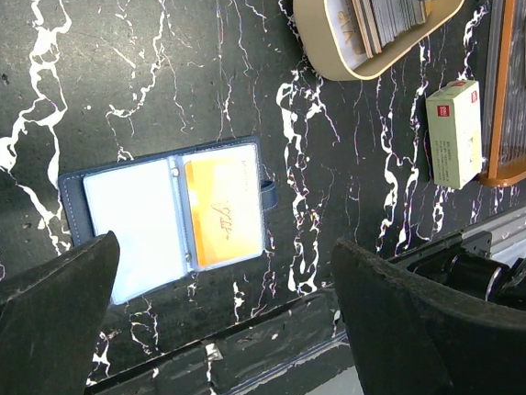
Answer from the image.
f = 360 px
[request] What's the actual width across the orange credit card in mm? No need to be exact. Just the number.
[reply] 56
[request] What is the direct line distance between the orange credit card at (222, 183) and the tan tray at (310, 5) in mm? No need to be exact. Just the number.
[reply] 150
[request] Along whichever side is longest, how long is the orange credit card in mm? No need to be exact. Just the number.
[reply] 86
